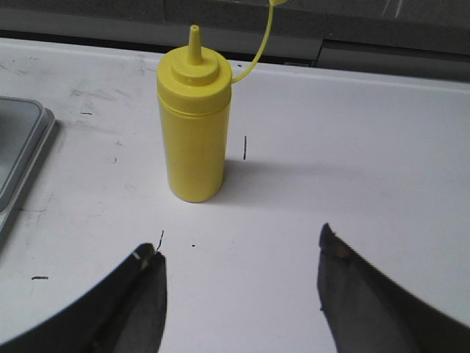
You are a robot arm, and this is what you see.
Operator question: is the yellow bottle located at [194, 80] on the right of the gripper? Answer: no
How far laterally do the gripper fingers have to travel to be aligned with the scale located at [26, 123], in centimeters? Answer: left by 23.4 centimeters
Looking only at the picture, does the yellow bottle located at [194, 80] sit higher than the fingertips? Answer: yes
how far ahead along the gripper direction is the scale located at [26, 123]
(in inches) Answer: about 11.7 inches
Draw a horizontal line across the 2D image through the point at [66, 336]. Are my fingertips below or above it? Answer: above
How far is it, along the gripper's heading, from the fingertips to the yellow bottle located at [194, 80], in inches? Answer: about 7.2 inches
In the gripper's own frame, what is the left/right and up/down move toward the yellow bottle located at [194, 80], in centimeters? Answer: left by 3.3 centimeters, then up by 3.6 centimeters
